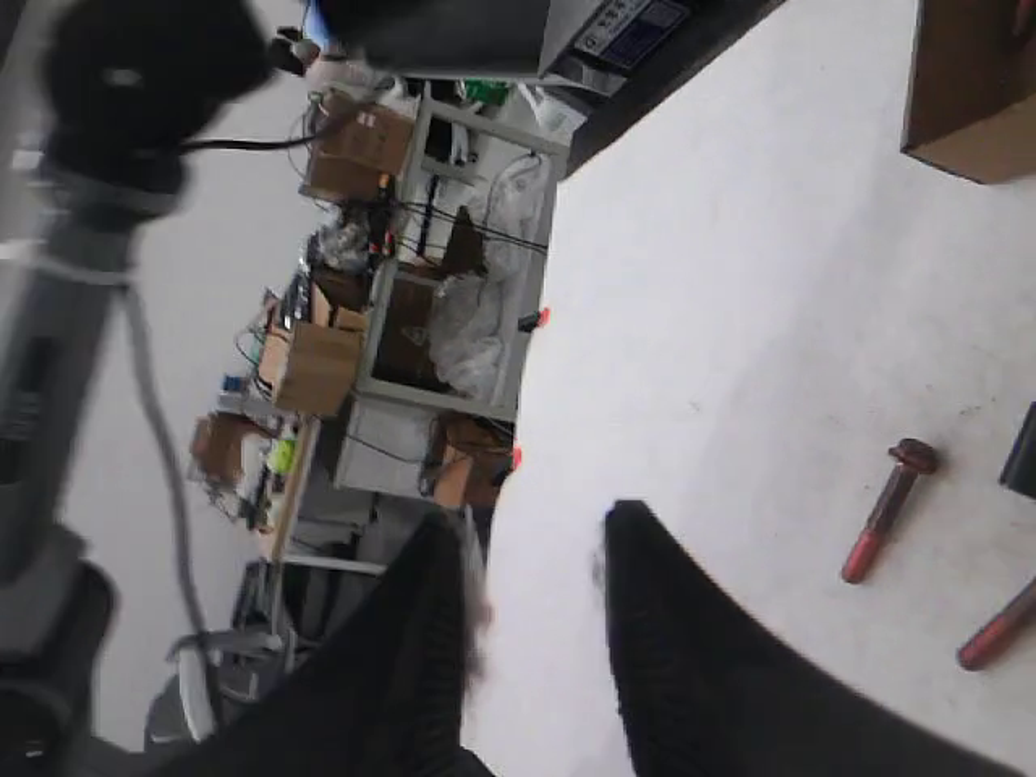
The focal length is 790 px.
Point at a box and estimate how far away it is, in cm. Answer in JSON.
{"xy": [308, 363], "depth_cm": 249.9}
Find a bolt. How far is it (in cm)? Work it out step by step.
Location: (915, 457)
Opposite edges: (847, 558), (923, 444)
Size in pixels = √((923 − 847)² + (558 − 444)²) = 137 px
Real size ≈ 6.1 cm
Depth = focal length × real size ÷ size in pixels = 790 × 6.1 ÷ 137 = 35.2 cm
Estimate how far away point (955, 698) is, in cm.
29.5
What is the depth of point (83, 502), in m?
3.524
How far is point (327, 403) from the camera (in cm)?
252.7
